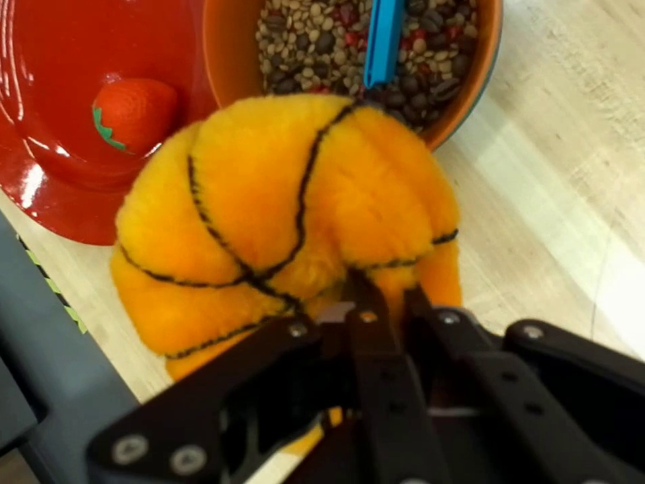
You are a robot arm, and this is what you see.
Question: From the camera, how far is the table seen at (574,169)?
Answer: It's about 9.2 inches away.

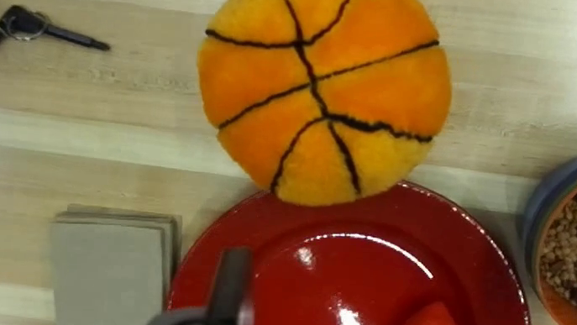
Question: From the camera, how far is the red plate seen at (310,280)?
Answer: It's about 16.9 inches away.

